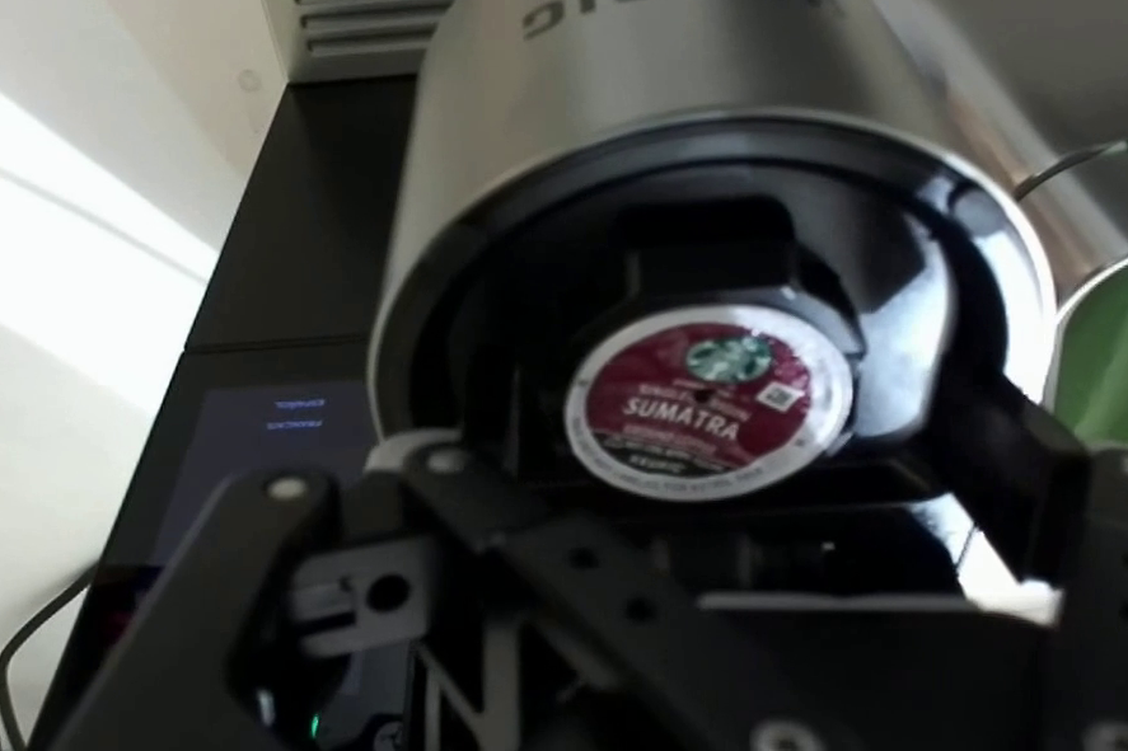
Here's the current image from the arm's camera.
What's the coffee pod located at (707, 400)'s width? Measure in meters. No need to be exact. Around 0.05 m across.
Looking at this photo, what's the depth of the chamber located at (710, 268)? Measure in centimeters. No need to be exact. I'd say 15 cm.
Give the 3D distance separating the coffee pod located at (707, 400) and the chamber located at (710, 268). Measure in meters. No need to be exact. They're about 0.03 m apart.
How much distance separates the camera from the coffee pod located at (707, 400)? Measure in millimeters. The camera is 168 mm from the coffee pod located at (707, 400).
